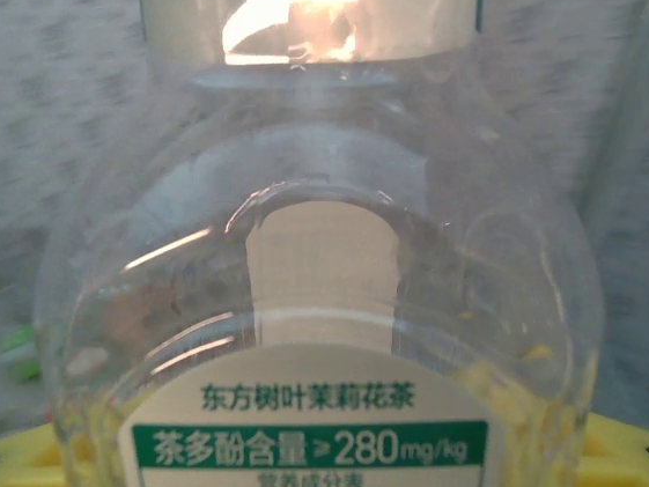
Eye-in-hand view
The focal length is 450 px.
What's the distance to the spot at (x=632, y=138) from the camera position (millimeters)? 571 millimeters
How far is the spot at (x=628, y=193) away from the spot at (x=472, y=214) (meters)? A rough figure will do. 0.39 meters
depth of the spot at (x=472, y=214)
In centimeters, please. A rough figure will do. 33 centimeters
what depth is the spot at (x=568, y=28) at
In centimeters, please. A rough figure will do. 53 centimeters
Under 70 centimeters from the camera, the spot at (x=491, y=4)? Yes
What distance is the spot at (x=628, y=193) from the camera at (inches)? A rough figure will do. 23 inches
